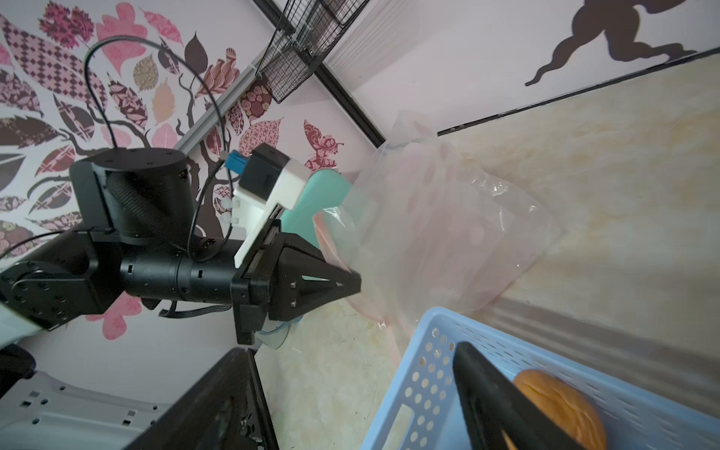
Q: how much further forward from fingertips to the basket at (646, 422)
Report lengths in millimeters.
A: Approx. 27 mm
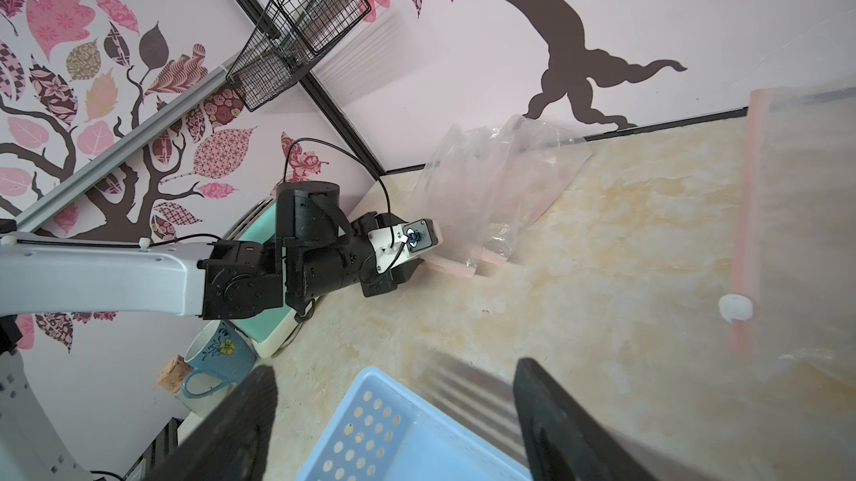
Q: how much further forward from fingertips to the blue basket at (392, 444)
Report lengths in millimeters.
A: Approx. 118 mm
